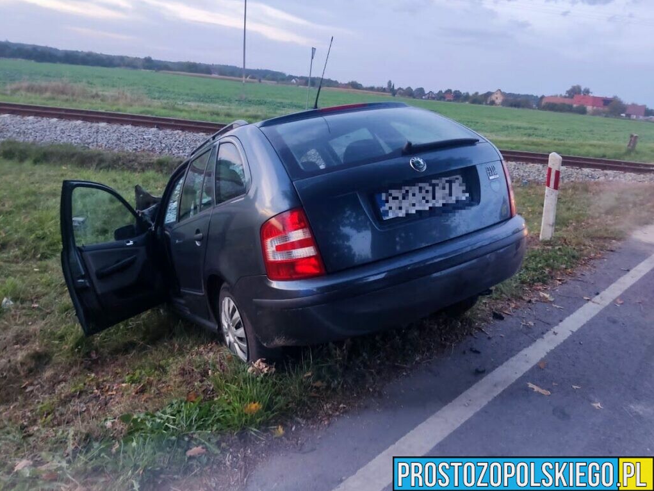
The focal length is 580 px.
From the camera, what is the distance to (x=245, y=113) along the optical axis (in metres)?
26.1

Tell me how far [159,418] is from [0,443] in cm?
88

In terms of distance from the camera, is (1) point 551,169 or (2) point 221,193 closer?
(2) point 221,193

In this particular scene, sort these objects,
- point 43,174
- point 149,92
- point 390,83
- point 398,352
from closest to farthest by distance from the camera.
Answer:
point 398,352
point 43,174
point 390,83
point 149,92

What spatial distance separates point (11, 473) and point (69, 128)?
14.0 m

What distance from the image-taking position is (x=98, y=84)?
42.2 m

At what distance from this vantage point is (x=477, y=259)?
138 inches

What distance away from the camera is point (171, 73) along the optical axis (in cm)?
7574

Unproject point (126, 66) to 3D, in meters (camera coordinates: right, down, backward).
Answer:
(-27.50, -24.47, -79.73)

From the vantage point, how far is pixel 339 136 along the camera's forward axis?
367cm

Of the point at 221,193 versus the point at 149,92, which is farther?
the point at 149,92

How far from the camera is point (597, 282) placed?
530cm

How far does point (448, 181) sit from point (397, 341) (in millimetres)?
1123

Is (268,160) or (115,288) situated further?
(115,288)

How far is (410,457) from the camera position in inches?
114

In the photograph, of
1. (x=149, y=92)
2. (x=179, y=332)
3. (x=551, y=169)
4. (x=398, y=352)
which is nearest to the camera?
(x=398, y=352)

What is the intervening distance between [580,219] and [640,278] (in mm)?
2702

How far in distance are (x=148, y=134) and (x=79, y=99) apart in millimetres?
12895

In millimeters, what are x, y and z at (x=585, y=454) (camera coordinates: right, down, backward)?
(1281, 1036, -2880)

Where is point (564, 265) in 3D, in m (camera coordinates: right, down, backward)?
(2.33, 0.19, -5.69)

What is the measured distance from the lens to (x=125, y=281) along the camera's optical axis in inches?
178

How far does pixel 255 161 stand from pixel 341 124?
2.38ft

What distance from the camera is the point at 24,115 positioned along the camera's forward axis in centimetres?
1701
